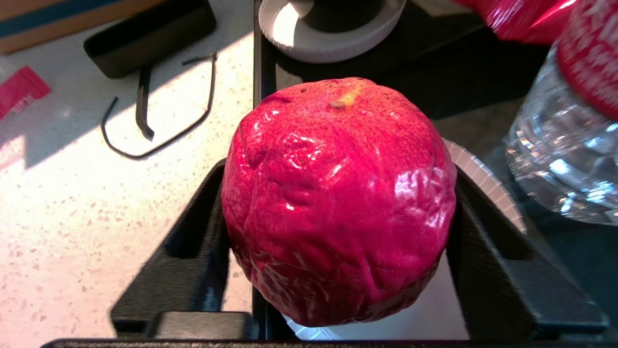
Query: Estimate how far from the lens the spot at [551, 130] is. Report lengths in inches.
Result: 4.3
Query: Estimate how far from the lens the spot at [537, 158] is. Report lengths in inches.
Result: 4.8
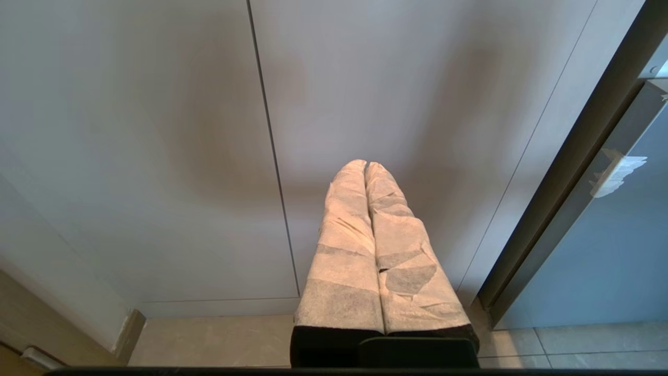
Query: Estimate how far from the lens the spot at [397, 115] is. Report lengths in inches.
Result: 21.2
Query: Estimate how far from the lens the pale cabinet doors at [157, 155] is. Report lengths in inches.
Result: 21.8
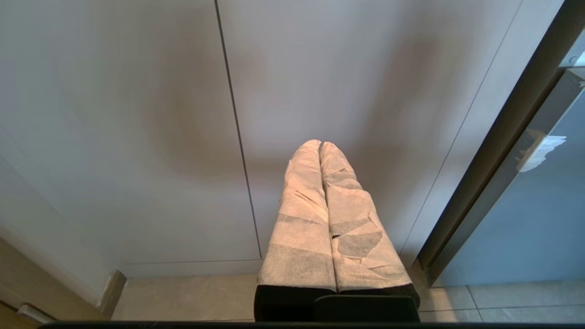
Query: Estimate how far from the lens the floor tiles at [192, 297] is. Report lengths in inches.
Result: 37.6
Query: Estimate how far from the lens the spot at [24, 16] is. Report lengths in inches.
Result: 15.6
